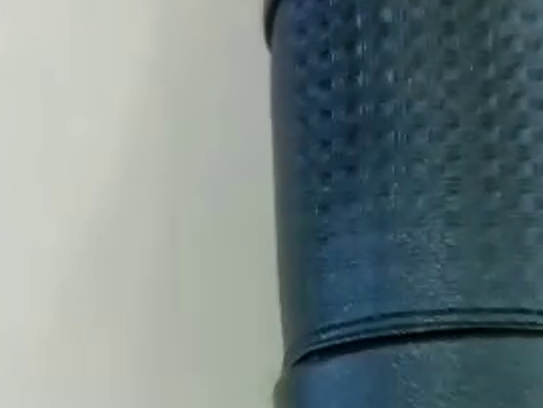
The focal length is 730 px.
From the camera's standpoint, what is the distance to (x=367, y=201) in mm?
114

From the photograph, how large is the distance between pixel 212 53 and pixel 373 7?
3.09 inches

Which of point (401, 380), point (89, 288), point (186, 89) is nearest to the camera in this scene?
point (401, 380)

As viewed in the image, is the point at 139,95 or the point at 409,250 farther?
the point at 139,95

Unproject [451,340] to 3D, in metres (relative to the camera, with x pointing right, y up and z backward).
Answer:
(0.026, -0.019, -0.102)

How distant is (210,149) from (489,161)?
10.2 centimetres

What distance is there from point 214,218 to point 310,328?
9.2cm

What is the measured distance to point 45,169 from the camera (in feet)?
0.708

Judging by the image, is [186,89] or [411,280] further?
[186,89]

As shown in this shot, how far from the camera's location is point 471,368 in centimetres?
9.9

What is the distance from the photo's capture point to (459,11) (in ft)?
0.389

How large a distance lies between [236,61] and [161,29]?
2.4 centimetres

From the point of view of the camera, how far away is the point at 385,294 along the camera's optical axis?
0.108 metres

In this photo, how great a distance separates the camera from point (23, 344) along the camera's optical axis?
232 millimetres

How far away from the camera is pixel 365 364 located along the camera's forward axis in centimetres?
10.5

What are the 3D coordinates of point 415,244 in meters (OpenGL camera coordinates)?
(0.022, -0.006, -0.110)

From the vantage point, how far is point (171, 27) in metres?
0.196
